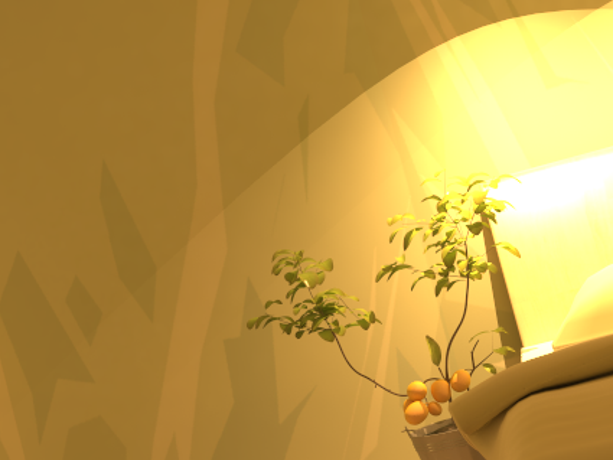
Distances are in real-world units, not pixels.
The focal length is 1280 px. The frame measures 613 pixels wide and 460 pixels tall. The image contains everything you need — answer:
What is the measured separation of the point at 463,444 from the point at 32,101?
72.6 inches

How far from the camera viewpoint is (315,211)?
408 centimetres

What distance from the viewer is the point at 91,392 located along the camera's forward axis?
4197 mm

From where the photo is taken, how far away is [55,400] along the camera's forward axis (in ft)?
13.8

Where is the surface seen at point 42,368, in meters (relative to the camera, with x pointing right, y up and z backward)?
(-0.87, -0.46, -4.22)

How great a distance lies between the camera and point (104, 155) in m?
4.19

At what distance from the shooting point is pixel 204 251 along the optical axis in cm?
413

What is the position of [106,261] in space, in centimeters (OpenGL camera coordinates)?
(-66, -10, -419)

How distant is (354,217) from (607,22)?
3.25 ft

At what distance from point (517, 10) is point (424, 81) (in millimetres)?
359

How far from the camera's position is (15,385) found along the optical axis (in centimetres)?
424

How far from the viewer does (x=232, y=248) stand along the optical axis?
412 centimetres

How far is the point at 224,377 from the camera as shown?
13.5 ft

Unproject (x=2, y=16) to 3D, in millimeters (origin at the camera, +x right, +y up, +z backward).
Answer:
(-1015, 712, -4241)

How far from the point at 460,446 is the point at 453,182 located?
93 centimetres

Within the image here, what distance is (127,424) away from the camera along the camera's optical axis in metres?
4.18

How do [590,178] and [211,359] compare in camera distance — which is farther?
[211,359]

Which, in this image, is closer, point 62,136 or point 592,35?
point 592,35

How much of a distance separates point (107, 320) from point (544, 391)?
2.09m

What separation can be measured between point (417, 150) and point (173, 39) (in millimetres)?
874
